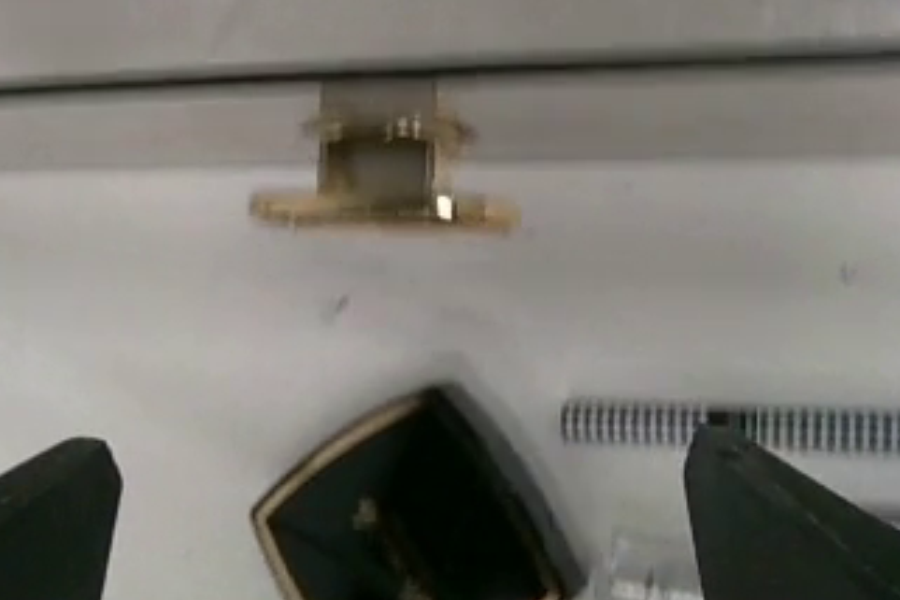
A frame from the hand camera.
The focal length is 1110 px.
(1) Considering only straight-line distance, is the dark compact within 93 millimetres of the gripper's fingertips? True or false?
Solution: false
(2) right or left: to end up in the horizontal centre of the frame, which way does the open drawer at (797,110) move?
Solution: left
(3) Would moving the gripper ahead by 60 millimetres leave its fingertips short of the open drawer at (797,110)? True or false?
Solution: true
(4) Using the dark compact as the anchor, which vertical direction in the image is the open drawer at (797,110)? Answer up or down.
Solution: up
